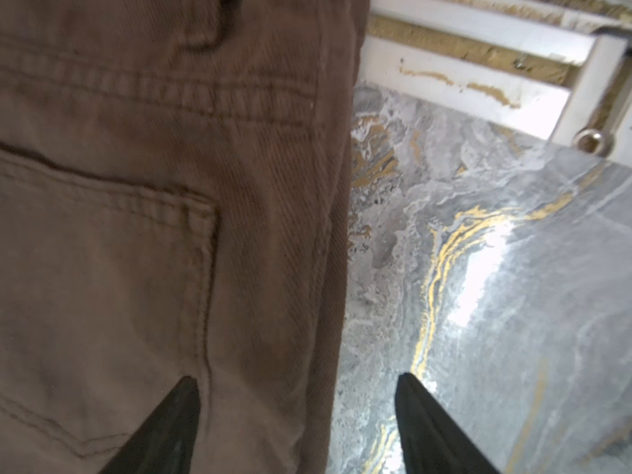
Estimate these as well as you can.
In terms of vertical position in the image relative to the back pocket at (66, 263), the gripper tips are further down.
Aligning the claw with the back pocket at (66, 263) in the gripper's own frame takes 8.4 centimeters left and 2.3 centimeters up.
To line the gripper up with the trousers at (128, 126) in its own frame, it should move 5.0 centimeters left and 6.9 centimeters up.
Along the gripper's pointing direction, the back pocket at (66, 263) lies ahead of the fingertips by 3.3 centimeters.
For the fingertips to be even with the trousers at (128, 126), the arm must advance 3.4 centimeters.
